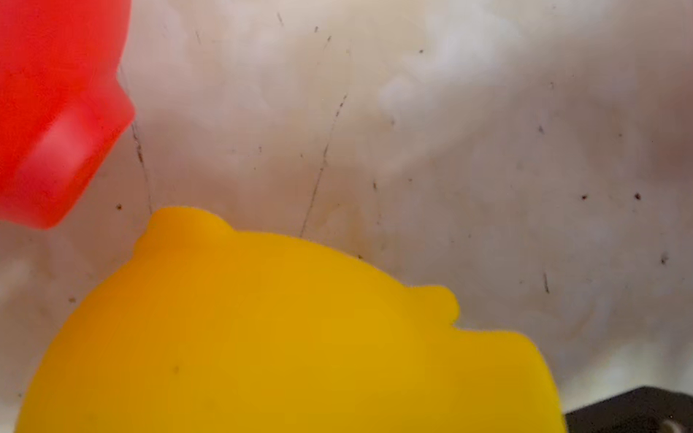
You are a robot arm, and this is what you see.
Q1. From the camera's point of view, is the point at (269,134) or the point at (490,61) farther away?
A1. The point at (490,61)

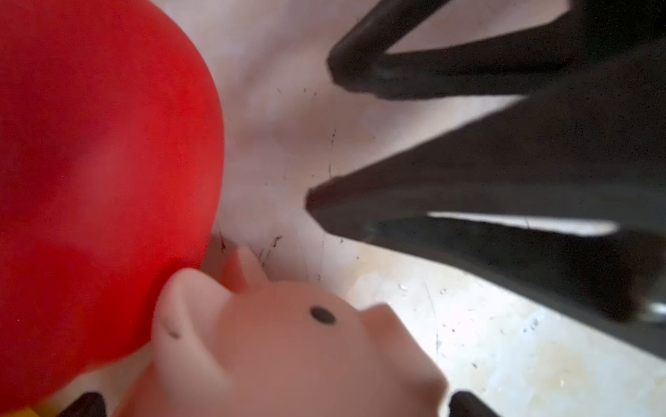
Q2. From the camera's point of view, is the point at (117,88) or the point at (386,284) farther away?
A2. The point at (386,284)

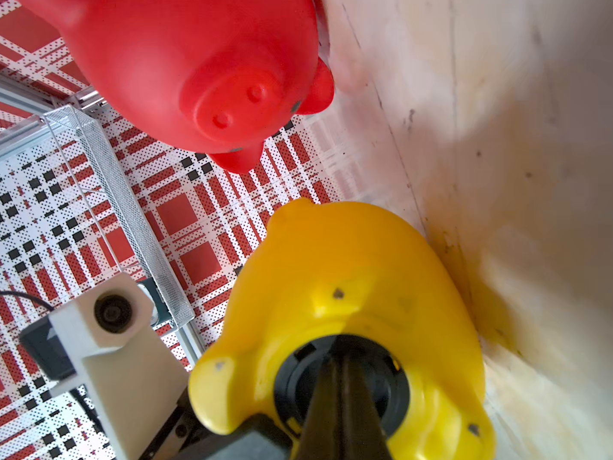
Q3. From the camera's point of view, is the point at (153,415) or the point at (305,72) farther away?
A3. The point at (153,415)

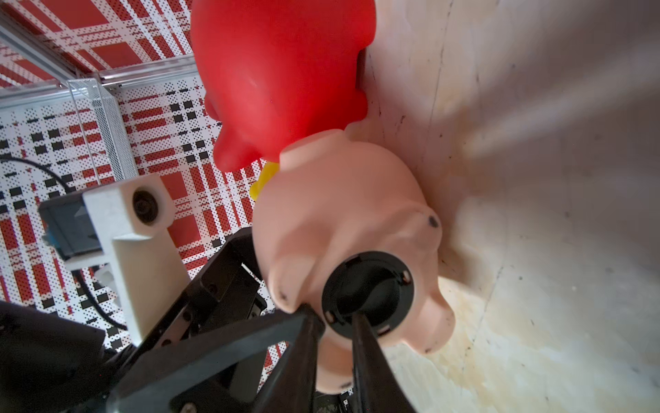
Q4. From the camera's point of view, is the point at (148,172) or the point at (567,343) farther away?
A4. The point at (148,172)

